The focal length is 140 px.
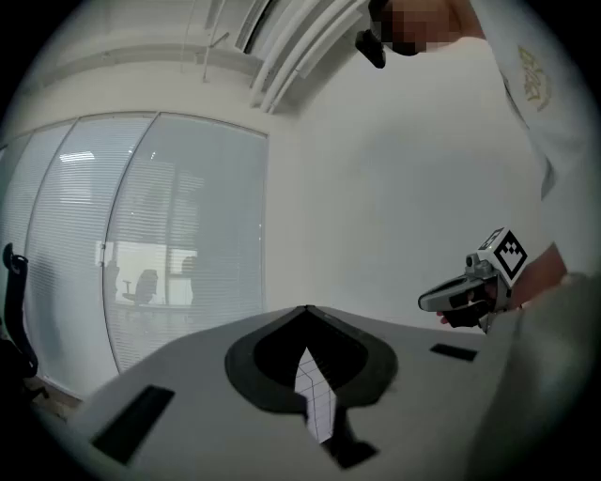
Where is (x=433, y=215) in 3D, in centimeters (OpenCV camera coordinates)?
(48.4, -8.4, 40.9)

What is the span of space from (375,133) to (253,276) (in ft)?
3.72

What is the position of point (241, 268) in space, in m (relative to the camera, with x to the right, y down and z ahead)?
(-0.398, 0.196, 0.876)

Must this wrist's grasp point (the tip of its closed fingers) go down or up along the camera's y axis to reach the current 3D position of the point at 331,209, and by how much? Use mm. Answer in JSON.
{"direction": "up", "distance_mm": 236}

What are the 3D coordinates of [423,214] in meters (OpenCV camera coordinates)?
(0.461, -0.091, 0.441)

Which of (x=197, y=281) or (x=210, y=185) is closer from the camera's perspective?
(x=197, y=281)

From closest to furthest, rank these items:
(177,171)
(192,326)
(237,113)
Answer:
(192,326)
(177,171)
(237,113)

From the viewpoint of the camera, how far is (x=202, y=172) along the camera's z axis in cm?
82.3

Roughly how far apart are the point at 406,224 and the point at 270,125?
5.071 feet

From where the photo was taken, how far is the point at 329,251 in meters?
0.84

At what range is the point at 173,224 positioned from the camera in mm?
682

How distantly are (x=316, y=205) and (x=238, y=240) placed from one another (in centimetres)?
58.7

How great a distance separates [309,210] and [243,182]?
1.791ft

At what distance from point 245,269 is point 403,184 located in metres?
0.99

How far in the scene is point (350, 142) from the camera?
748 millimetres

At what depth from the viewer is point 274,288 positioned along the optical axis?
3.138ft

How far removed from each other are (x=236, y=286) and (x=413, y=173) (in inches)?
44.09

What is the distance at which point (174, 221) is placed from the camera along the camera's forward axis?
68.7 centimetres

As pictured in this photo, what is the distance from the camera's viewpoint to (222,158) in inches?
36.09

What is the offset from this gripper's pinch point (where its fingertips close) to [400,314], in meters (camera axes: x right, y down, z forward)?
(0.390, 0.256, 0.357)

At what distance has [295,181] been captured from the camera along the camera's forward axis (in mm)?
1249

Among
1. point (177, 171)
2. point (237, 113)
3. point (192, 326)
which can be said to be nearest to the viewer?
point (192, 326)

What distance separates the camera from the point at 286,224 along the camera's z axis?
111.4 cm

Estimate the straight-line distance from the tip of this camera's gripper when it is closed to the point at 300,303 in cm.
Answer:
103.3

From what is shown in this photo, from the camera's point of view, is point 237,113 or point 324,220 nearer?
point 324,220

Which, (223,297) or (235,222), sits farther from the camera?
(235,222)

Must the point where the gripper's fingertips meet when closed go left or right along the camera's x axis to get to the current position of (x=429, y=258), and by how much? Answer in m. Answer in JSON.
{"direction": "right", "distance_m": 0.455}
